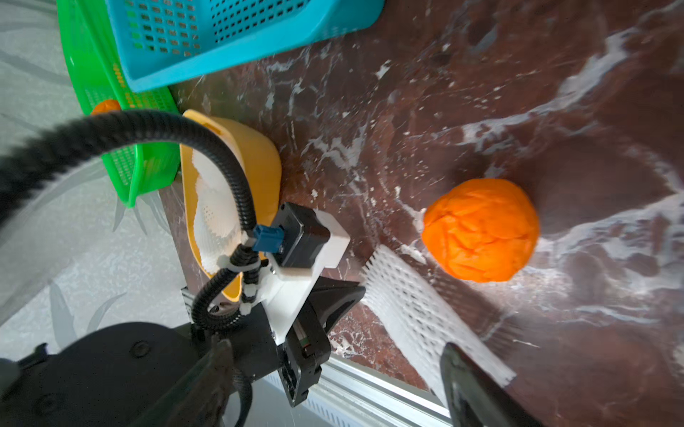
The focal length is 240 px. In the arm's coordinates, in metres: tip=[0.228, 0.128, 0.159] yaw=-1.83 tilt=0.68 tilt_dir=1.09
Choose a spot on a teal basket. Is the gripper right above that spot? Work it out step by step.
Teal basket: at (179, 39)
Spot straight below the gripper: (446, 230)
Offset right in the image ≈ -0.356 m
Offset up in the image ≈ 0.183 m
Image right, in the arm's axes = (cos(yaw), sin(yaw)) = (cos(-1.83), sin(-1.83)) = (-0.256, -0.967)
Image up, in the arm's axes = (-sin(yaw), cos(yaw)) = (0.967, -0.256)
Move = offset right × image right + offset up × image up = -0.356 × (-0.256, -0.967) + 0.183 × (0.967, -0.256) = (0.268, 0.297) m
Target = tip + move = (0.228, 0.128) + (0.268, 0.297) = (0.496, 0.425) m
Length of the move = √(0.268² + 0.297²) = 0.400 m
Lined up (within 0.02 m)? 0.400 ≥ 0.02, so no
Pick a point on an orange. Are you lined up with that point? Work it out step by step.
Orange: at (481, 235)
Spot straight below the gripper: (446, 230)
Offset right in the image ≈ 0.031 m
Offset up in the image ≈ 0.024 m (measured parallel to the ground, though from here the point appears below the landing spot)
Image right, in the arm's axes = (cos(yaw), sin(yaw)) = (cos(-1.83), sin(-1.83)) = (-0.256, -0.967)
Image up, in the arm's axes = (-sin(yaw), cos(yaw)) = (0.967, -0.256)
Move = offset right × image right + offset up × image up = 0.031 × (-0.256, -0.967) + 0.024 × (0.967, -0.256) = (0.015, -0.036) m
Target = tip + move = (0.228, 0.128) + (0.015, -0.036) = (0.243, 0.092) m
Length of the move = √(0.015² + (-0.036)²) = 0.039 m
Lined up (within 0.02 m)? 0.039 ≥ 0.02, so no
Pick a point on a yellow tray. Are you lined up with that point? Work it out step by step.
Yellow tray: at (253, 147)
Spot straight below the gripper: (446, 230)
Offset right in the image ≈ -0.205 m
Offset up in the image ≈ 0.057 m
Image right, in the arm's axes = (cos(yaw), sin(yaw)) = (cos(-1.83), sin(-1.83)) = (-0.256, -0.967)
Image up, in the arm's axes = (-sin(yaw), cos(yaw)) = (0.967, -0.256)
Move = offset right × image right + offset up × image up = -0.205 × (-0.256, -0.967) + 0.057 × (0.967, -0.256) = (0.108, 0.184) m
Target = tip + move = (0.228, 0.128) + (0.108, 0.184) = (0.336, 0.312) m
Length of the move = √(0.108² + 0.184²) = 0.213 m
Lined up (within 0.02 m)? 0.213 ≥ 0.02, so no
